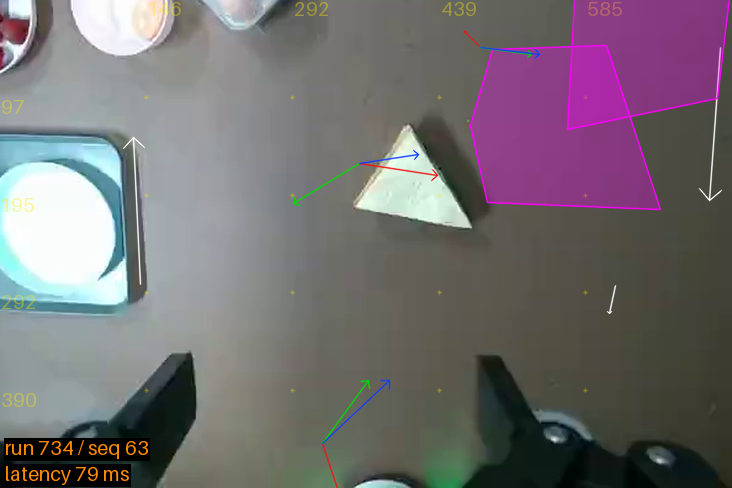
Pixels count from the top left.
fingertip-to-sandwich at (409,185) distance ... 43 cm
